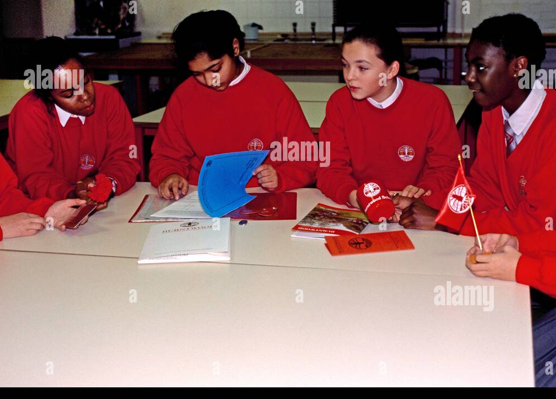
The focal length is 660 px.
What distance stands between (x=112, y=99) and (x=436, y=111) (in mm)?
1203

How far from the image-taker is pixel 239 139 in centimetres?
250

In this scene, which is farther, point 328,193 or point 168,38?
point 168,38

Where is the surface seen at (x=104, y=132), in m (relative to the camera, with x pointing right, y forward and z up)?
(-0.65, 2.48, 0.25)

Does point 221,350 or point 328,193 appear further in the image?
point 328,193

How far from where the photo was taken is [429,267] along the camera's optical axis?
1.52m

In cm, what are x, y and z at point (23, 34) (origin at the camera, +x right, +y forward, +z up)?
(-216, 562, 140)

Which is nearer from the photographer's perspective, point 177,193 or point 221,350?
point 221,350

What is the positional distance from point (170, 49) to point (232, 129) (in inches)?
117

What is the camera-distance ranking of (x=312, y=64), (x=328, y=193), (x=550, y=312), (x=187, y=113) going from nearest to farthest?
(x=550, y=312), (x=328, y=193), (x=187, y=113), (x=312, y=64)

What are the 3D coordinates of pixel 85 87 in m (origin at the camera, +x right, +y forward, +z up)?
(-0.66, 2.27, 0.38)

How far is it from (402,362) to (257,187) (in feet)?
3.71

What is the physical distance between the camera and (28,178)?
2.26 meters

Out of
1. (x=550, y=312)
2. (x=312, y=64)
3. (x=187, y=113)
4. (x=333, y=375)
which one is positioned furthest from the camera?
(x=312, y=64)

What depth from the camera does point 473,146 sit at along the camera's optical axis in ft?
11.6

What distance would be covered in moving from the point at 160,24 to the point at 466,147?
4.18m

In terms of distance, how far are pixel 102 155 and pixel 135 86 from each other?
10.6 feet

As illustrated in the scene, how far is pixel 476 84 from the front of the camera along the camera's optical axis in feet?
6.23

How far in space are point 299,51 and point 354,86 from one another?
2.93 m

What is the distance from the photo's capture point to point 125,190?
7.29 ft

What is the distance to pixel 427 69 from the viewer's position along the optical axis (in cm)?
559

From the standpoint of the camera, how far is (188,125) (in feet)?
8.16

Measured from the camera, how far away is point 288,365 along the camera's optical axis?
1159 millimetres
